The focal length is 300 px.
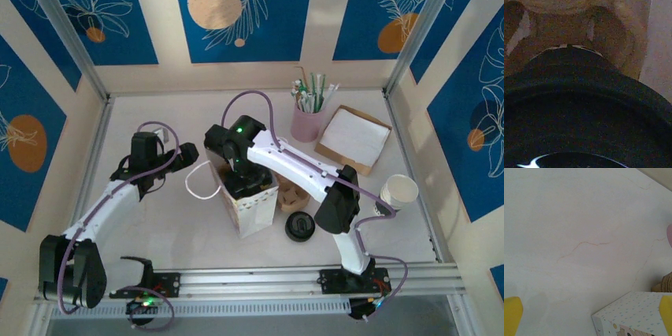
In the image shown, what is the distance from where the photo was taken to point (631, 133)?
73mm

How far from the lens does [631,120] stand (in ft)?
0.256

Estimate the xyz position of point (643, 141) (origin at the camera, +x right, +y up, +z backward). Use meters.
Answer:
(0.014, -0.014, -0.074)

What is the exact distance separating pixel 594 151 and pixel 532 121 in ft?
0.055

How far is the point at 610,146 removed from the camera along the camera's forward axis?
0.216ft

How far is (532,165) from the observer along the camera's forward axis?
0.066m

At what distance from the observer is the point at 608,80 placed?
79 mm

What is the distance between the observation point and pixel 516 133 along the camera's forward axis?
0.068m

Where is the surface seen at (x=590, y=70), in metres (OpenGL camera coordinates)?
(0.000, 0.004, -0.082)

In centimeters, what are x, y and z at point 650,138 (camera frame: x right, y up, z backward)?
(1.6, -1.4, -7.7)

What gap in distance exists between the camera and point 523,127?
6.9cm

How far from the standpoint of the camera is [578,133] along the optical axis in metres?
0.066

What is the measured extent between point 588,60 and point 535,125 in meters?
0.059

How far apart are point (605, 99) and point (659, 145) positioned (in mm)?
19

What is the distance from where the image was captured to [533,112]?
7.4 centimetres
